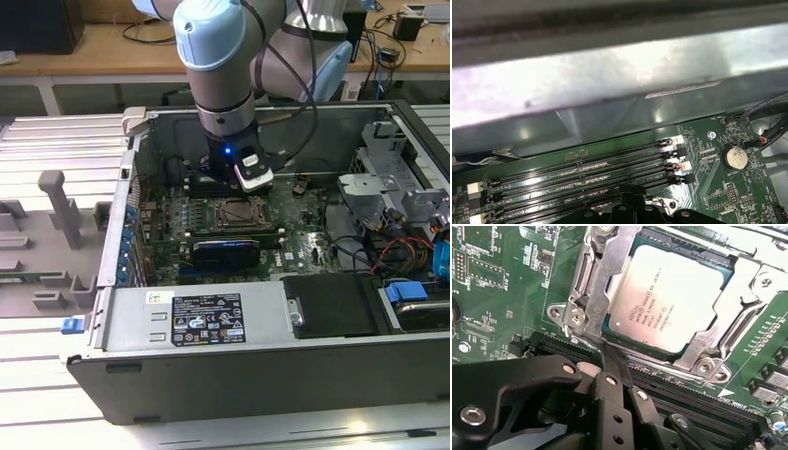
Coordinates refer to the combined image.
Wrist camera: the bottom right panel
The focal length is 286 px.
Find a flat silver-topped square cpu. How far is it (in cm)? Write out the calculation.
Pixel: (671, 297)
Opposite edges: (620, 284), (713, 318)
Apparent size = √((713 - 620)² + (318 - 284)²) = 99 px
Actual size ≈ 4.5 cm
Depth = focal length × actual size / apparent size = 286 × 4.5 / 99 = 13.0 cm
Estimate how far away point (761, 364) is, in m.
0.143
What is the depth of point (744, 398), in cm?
15.9
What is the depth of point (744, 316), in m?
0.125
